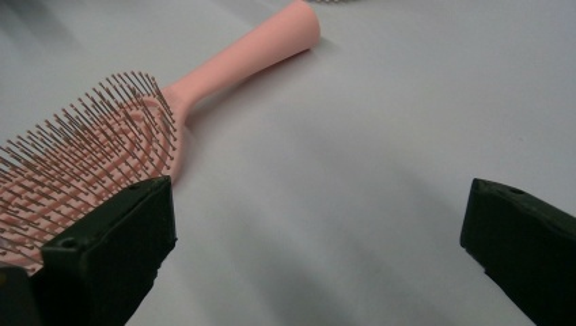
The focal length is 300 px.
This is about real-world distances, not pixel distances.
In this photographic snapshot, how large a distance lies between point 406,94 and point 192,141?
5.19 inches

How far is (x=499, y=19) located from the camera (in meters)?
0.209

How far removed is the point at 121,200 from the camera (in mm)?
73

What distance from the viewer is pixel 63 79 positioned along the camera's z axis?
212 mm

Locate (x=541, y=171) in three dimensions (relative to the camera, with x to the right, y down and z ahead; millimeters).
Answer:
(126, 4, 145)

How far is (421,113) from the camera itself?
170 mm

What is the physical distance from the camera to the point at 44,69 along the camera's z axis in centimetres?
22.0

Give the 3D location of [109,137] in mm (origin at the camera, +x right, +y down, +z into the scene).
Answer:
(-100, -14, 165)

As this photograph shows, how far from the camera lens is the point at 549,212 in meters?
0.067

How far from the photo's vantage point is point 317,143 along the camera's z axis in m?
0.165

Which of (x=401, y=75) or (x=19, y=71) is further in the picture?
(x=19, y=71)

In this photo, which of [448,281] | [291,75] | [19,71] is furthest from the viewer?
[19,71]

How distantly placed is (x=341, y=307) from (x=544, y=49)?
207 millimetres

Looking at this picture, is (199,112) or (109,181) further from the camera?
(199,112)

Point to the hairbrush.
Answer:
(122, 143)

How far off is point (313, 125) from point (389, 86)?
56mm

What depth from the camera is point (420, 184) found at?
0.148m

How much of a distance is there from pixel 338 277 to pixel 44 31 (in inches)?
11.89
